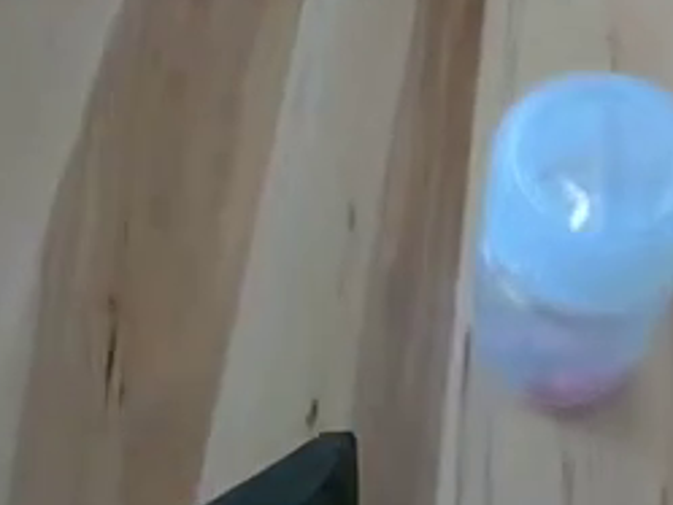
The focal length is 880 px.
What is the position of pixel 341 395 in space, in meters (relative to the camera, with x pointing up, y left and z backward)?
(-0.028, -0.001, -0.173)

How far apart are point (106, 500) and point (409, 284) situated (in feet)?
0.236

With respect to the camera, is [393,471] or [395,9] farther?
[395,9]

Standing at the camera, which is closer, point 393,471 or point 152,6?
point 393,471

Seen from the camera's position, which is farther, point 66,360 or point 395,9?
point 395,9

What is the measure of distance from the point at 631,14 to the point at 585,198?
0.114 m

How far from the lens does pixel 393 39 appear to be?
216mm

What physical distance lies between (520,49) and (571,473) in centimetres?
10.4

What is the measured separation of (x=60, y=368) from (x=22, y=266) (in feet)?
0.085

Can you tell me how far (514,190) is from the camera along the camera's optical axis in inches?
4.74

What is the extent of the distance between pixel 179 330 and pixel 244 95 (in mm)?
60

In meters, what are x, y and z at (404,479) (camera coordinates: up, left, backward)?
(-0.043, -0.013, -0.164)

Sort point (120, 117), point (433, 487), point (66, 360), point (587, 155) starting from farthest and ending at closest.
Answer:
1. point (120, 117)
2. point (66, 360)
3. point (433, 487)
4. point (587, 155)

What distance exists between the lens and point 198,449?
172 mm

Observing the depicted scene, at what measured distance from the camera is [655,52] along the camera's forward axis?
20.6 cm

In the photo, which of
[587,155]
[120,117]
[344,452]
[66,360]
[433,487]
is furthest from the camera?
[120,117]

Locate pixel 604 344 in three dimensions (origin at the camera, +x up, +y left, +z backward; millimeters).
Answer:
(-16, -46, -144)

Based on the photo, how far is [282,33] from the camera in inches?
8.65

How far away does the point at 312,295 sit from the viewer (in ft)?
0.606

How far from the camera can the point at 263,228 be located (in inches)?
7.64

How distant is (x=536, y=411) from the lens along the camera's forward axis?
167 mm

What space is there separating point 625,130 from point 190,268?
3.98 inches

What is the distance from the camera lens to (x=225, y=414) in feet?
0.572
